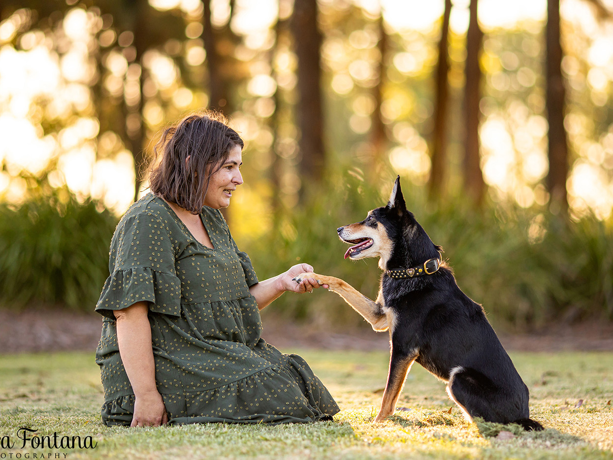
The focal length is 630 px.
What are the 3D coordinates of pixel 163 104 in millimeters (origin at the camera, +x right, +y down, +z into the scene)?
(-5323, -4655, 23422)

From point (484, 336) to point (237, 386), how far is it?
1.35 metres

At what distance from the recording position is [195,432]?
9.11ft

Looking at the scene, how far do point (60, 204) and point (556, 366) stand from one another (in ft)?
25.5

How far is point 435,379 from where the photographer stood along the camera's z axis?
5.71 metres

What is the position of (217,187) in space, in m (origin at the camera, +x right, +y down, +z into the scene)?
(-0.47, -0.23, 3.35)

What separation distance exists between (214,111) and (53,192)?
7.46 m

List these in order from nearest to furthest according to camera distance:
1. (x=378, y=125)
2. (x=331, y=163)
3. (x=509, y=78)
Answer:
(x=331, y=163), (x=378, y=125), (x=509, y=78)

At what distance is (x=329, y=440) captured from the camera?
8.76ft

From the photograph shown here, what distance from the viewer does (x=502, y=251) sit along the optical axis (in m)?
9.59

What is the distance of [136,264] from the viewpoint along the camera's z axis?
2988 millimetres

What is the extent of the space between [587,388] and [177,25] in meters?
17.1

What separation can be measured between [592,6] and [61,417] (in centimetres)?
1619

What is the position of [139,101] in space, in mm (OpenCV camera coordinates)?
(-5228, -4017, 19735)

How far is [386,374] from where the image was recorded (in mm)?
6357

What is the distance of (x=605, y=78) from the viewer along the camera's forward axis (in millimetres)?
28866

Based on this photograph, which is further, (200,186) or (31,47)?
(31,47)

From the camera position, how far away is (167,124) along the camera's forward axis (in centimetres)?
370

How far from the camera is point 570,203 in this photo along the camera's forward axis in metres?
10.8

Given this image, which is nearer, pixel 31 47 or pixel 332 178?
pixel 332 178

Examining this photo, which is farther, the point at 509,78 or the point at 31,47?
the point at 509,78

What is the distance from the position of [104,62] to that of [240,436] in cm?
1911

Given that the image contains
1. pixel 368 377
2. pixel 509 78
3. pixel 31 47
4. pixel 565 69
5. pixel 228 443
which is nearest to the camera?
pixel 228 443
